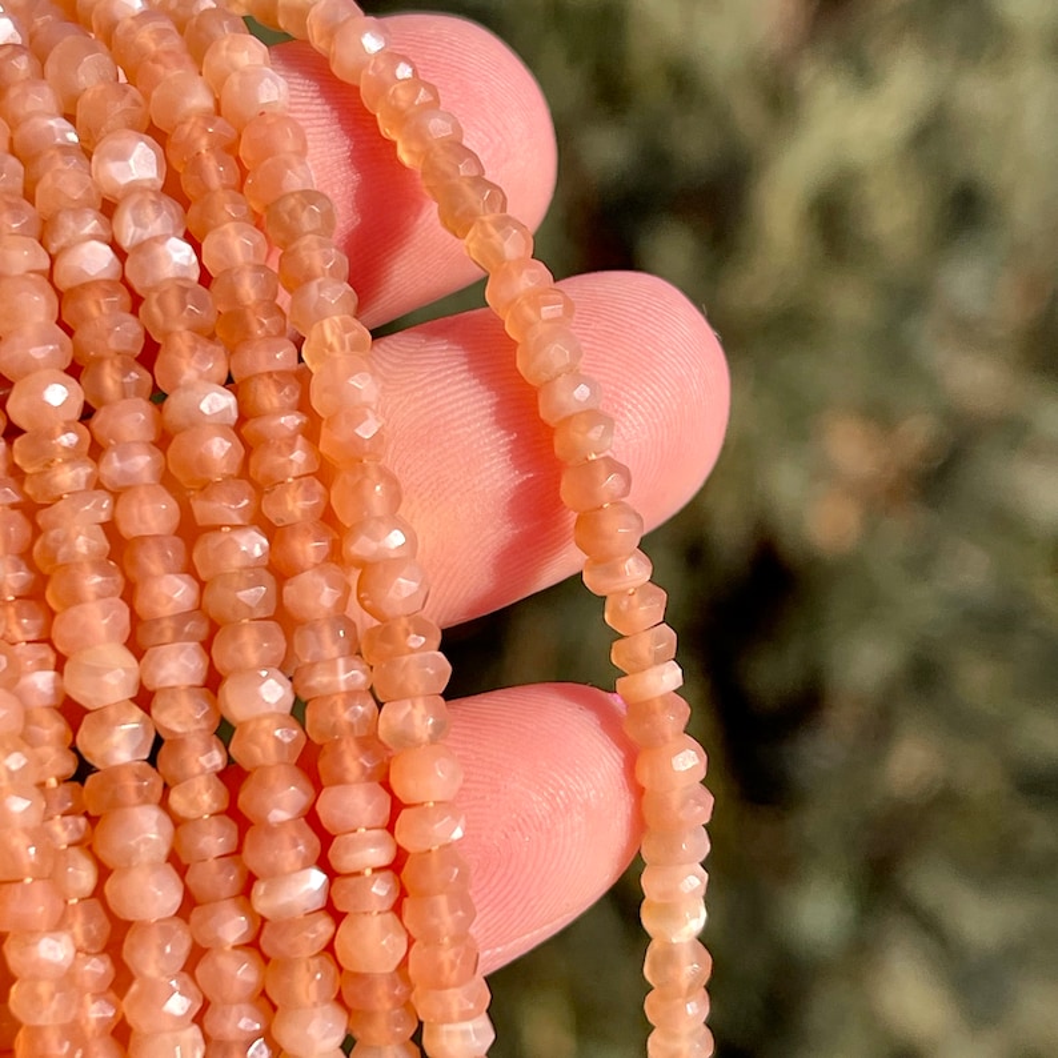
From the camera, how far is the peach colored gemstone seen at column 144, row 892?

9.3 centimetres

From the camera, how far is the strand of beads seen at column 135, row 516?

9.5 centimetres

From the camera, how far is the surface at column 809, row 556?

12.9 centimetres

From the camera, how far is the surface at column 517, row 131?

11.3 centimetres

